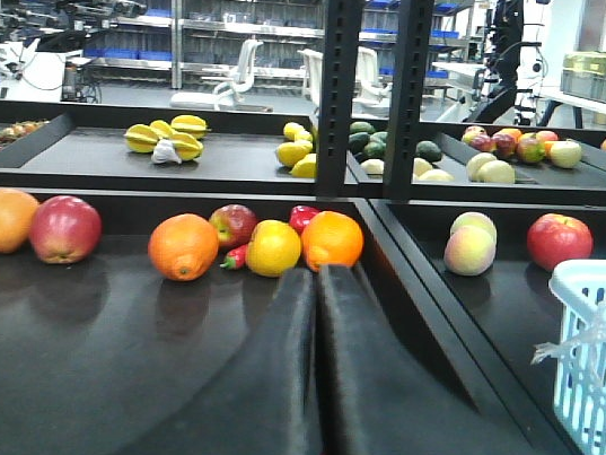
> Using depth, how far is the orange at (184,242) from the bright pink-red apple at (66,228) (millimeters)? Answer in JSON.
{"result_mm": 170}
